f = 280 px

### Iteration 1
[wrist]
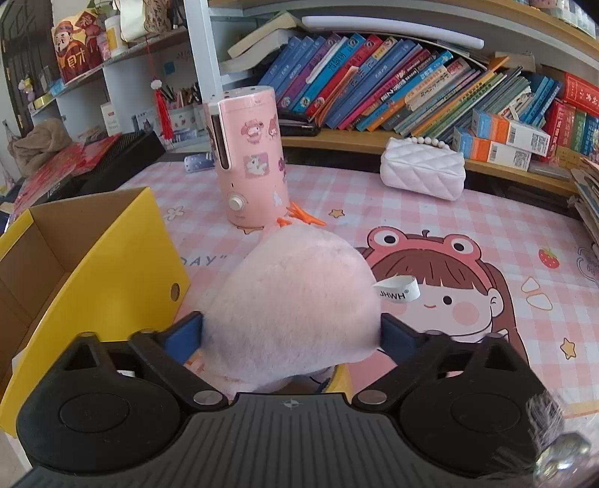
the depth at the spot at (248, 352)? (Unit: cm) 10.8cm
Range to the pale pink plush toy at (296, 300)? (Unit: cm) 10.5cm
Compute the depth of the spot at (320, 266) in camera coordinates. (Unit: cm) 10.9cm

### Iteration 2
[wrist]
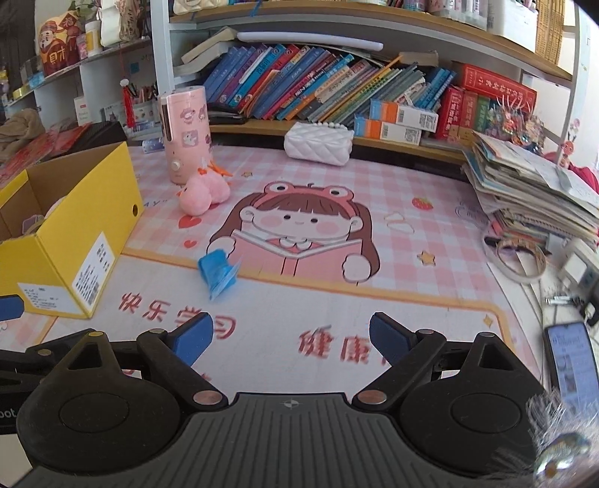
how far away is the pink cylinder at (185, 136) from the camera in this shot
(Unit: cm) 40.1cm
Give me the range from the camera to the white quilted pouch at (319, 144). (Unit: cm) 47.6cm
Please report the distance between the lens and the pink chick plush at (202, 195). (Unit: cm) 36.7cm
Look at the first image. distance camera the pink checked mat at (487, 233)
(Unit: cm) 29.5cm
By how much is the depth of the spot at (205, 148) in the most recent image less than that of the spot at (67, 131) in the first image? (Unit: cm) 32.2cm
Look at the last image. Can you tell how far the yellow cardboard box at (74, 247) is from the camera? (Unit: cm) 22.2cm
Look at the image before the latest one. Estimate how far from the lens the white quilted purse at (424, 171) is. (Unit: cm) 33.2cm
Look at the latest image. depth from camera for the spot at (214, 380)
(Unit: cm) 20.6cm
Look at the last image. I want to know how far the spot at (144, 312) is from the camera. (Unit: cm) 25.4cm
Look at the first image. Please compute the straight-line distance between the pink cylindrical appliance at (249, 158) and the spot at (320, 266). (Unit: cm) 21.4cm
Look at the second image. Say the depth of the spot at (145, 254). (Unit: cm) 32.0cm
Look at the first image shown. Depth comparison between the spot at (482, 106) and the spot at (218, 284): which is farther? the spot at (482, 106)
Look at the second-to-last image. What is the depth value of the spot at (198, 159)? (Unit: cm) 49.4cm
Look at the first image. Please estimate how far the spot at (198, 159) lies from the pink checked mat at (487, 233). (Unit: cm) 49.5cm
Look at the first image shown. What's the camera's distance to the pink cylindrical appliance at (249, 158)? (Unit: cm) 28.7cm
